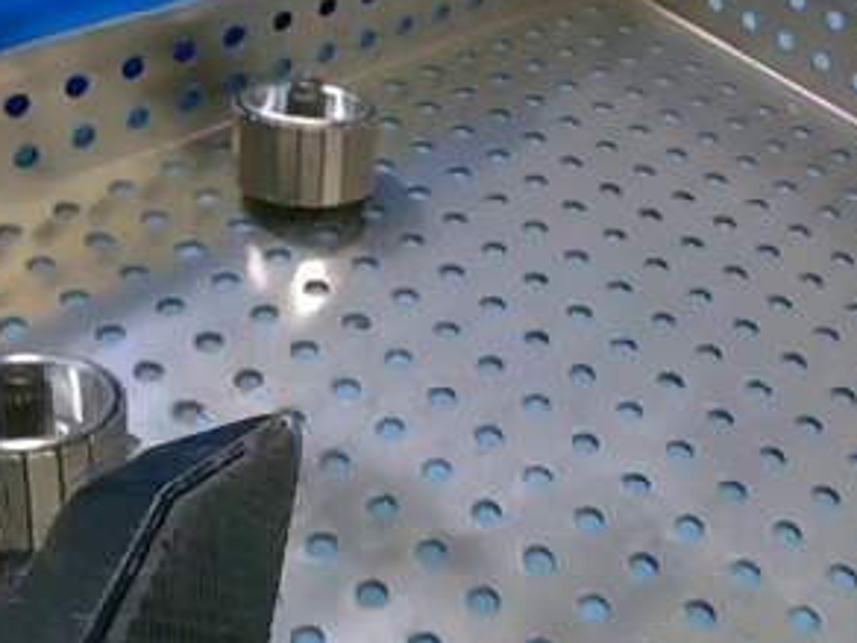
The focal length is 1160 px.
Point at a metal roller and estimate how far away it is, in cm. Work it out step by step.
Pixel: (16, 430)
Opposite edges: (22, 356), (22, 550)
Size in the image = 550 - 356 = 194 px
Real size ≈ 3.5 cm
Distance from the camera = focal length * real size / size in the image = 1160 * 3.5 / 194 = 20.9 cm
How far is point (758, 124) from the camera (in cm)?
36.5
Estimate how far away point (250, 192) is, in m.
0.290
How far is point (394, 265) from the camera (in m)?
0.288
